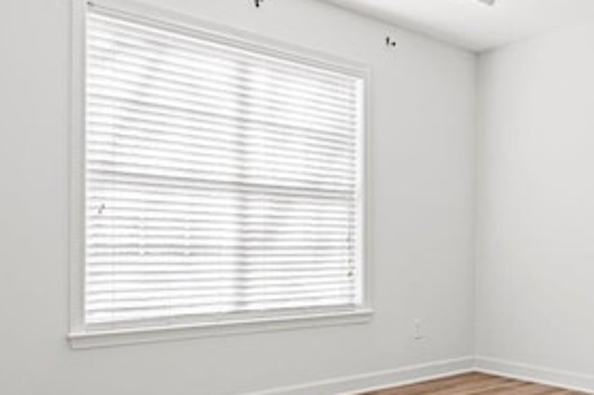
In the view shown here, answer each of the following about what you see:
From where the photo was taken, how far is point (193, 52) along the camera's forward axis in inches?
153

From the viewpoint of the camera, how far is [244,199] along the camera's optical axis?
4.01m

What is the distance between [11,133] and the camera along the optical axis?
3363 millimetres

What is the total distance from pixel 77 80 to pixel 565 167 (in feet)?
9.99

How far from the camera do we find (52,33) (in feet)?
11.4

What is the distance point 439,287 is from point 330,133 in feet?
4.74

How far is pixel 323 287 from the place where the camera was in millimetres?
4294

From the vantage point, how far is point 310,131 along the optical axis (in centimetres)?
429

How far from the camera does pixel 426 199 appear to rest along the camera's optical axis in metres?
4.76

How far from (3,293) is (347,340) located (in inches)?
78.6

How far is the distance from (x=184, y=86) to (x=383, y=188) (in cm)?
150

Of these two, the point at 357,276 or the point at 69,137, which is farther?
the point at 357,276

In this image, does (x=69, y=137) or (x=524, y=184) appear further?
(x=524, y=184)

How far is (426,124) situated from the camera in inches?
189

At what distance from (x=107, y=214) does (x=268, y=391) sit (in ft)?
4.50

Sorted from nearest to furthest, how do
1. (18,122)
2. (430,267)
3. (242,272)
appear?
(18,122)
(242,272)
(430,267)

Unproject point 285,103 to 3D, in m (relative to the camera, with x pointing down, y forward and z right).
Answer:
(-0.58, 4.20, -0.04)

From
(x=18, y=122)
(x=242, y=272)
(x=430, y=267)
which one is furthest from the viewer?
(x=430, y=267)

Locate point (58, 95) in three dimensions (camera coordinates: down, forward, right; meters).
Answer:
(-0.47, 3.48, -1.08)

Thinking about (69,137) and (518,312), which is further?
(518,312)

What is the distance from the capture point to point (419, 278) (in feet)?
15.4

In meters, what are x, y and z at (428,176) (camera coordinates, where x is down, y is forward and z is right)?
(-0.16, 4.78, 1.00)

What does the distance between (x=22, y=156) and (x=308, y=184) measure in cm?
159
